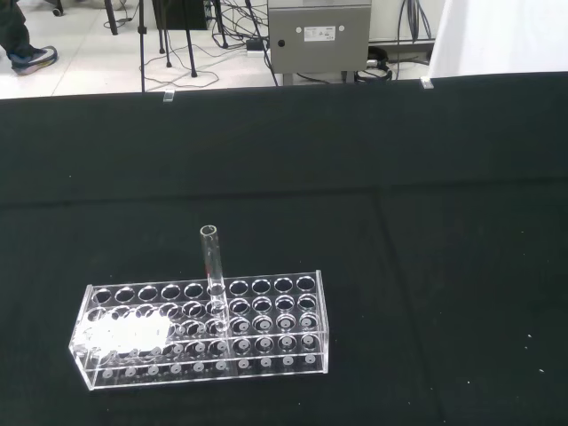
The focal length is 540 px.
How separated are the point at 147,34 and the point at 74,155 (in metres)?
2.158

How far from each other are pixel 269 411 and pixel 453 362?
0.202 metres

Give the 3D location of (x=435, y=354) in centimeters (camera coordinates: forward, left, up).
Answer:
(59.1, -16.1, -15.3)

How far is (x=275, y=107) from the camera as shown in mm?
1008

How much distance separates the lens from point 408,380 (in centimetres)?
56.7

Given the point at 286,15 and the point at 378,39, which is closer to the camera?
the point at 286,15

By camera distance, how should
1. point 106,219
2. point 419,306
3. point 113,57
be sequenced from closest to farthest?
point 419,306 → point 106,219 → point 113,57

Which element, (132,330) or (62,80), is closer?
(132,330)

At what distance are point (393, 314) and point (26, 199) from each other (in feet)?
1.826

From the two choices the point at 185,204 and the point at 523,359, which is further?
the point at 185,204

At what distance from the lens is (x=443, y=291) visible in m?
0.660

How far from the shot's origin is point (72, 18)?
3.082 m

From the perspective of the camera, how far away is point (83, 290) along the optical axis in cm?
66.9

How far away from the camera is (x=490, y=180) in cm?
82.6

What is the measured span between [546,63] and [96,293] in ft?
3.823

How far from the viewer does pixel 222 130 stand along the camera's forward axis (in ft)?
3.119

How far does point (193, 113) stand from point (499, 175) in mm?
535

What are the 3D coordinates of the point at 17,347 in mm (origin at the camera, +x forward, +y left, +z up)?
(606, 298, -148)

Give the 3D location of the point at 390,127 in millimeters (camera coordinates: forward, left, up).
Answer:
(948, -182, 152)

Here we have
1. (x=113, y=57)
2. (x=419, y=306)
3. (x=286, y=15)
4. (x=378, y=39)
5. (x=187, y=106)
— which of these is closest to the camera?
(x=419, y=306)

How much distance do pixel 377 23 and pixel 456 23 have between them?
761 millimetres

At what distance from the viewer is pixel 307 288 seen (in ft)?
1.975

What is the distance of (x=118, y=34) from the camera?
2.891m
